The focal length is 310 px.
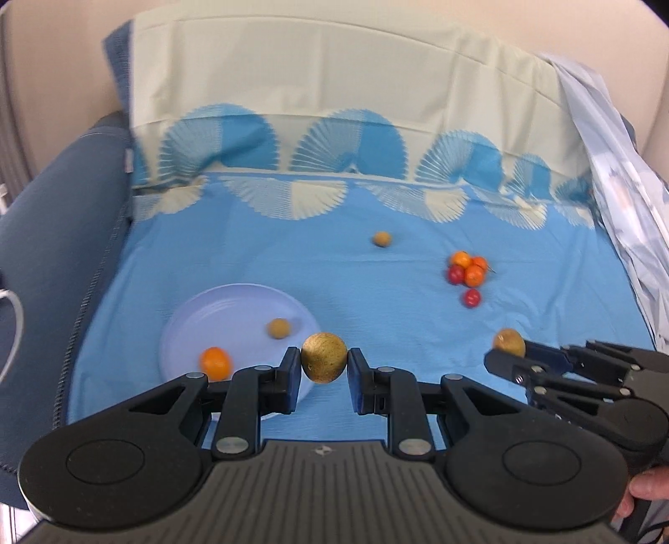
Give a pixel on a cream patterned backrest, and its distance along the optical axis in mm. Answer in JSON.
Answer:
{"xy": [334, 105], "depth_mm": 567}

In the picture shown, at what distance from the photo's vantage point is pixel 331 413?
324 mm

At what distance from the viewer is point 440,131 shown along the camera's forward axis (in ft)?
2.104

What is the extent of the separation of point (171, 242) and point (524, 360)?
1.664 ft

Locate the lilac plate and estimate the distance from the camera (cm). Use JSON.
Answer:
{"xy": [218, 310], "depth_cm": 39.4}

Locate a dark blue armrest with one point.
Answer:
(55, 260)

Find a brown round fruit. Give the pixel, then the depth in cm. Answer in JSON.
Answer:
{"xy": [323, 355], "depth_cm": 13.8}

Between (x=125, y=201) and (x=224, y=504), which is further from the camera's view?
(x=125, y=201)

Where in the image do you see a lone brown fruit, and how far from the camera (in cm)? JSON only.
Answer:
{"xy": [381, 239], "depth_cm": 52.4}

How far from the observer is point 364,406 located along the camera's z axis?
103 mm

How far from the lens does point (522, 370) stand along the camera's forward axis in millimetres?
167

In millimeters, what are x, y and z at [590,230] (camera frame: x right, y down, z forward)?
(796, -152, 680)

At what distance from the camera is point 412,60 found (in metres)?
0.533

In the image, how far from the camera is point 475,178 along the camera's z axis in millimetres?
708

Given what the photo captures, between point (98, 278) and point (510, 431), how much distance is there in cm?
50.4

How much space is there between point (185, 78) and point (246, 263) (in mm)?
392

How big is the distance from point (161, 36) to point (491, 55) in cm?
74.6

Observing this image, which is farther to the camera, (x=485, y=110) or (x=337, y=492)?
(x=485, y=110)

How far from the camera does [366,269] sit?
49.3 centimetres

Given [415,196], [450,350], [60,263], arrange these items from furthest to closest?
[415,196] > [450,350] > [60,263]

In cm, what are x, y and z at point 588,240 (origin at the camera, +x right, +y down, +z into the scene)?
(73.6, -11.3, 64.3)

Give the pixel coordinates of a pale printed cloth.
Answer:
(619,201)

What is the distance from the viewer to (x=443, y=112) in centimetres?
61.7
